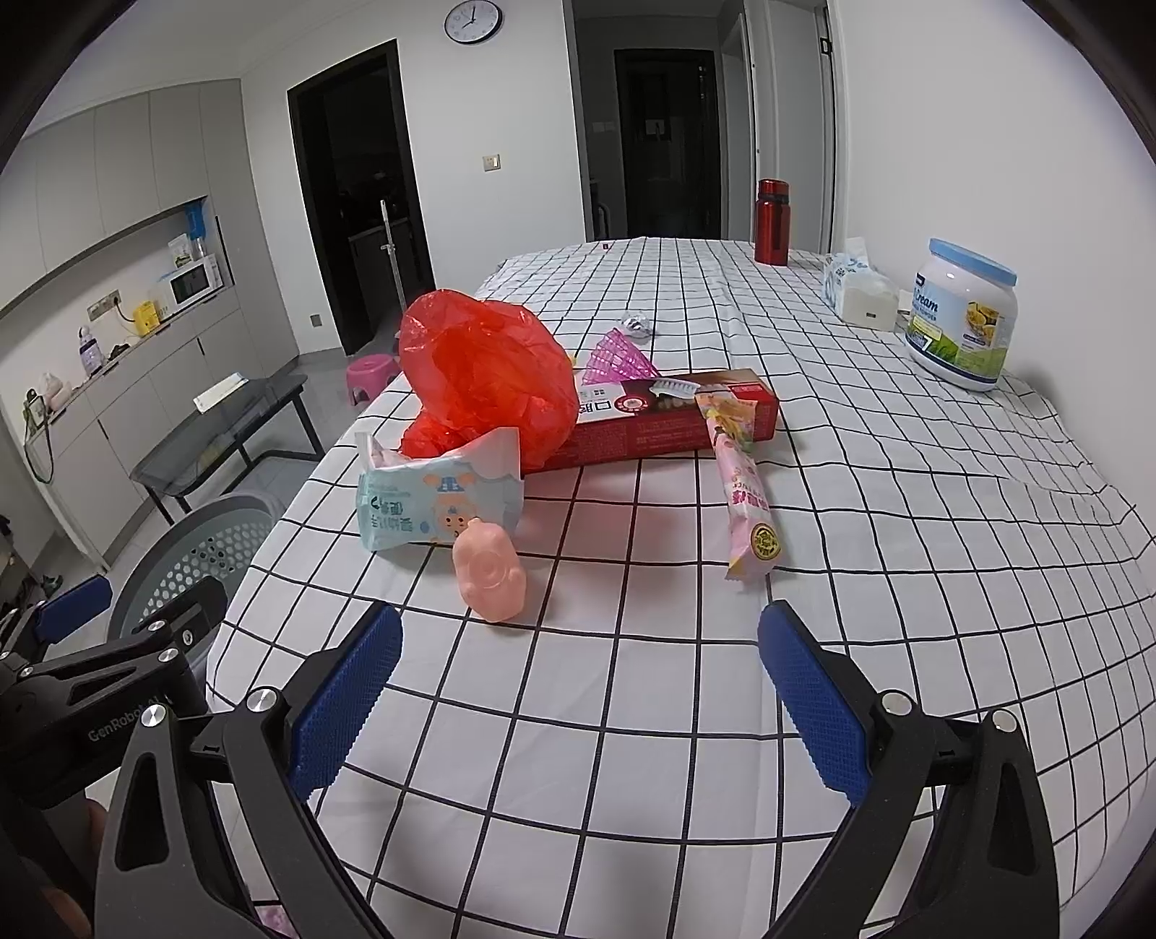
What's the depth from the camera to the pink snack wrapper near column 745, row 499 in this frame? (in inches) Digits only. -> 8.8
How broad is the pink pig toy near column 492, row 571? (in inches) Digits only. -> 1.3
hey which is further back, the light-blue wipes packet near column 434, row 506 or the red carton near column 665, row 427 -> red carton
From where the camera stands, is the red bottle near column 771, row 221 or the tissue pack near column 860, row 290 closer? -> tissue pack
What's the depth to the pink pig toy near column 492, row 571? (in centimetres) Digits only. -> 20.7
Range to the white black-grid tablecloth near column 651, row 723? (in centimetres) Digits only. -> 17.0
